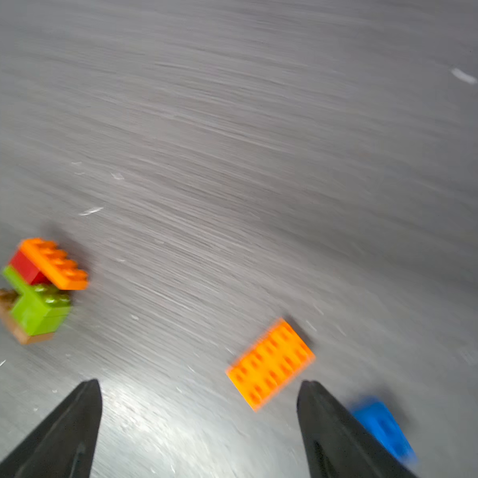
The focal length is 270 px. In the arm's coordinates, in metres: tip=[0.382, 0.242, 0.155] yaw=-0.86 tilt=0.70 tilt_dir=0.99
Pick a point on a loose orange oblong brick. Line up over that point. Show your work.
Loose orange oblong brick: at (271, 364)
Going straight down, the gripper lands at: (247, 339)
Error right in the picture: about 0.020 m
Error up in the picture: about -0.016 m
Picture right, in the arm's axes = (cos(yaw), sin(yaw)) = (cos(-0.86), sin(-0.86)) = (0.652, -0.758)
Picture up, in the arm's axes = (-sin(yaw), cos(yaw)) = (0.758, 0.652)
Move = error right * picture right + error up * picture up = 0.020 * (0.652, -0.758) + (-0.016) * (0.758, 0.652) = (0.001, -0.026) m
Target = tip + move = (0.382, 0.242) + (0.001, -0.026) = (0.383, 0.216) m
Distance to move = sqrt(0.001^2 + (-0.026)^2) = 0.026 m
Lined up before the move (within 0.02 m)? 0.026 >= 0.02, so no
